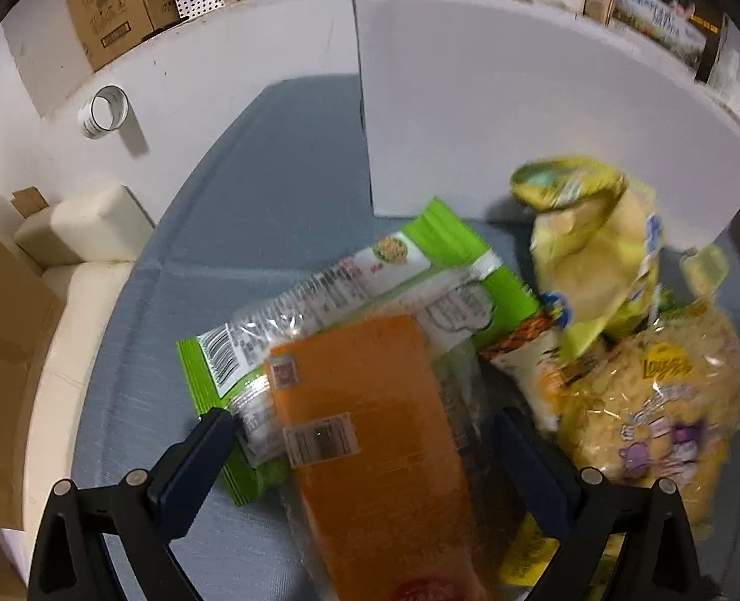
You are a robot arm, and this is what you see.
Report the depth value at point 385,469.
Close to 84 mm.

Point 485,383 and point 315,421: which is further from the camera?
I think point 485,383.

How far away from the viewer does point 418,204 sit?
It's 160 mm away.

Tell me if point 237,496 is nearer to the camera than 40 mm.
no

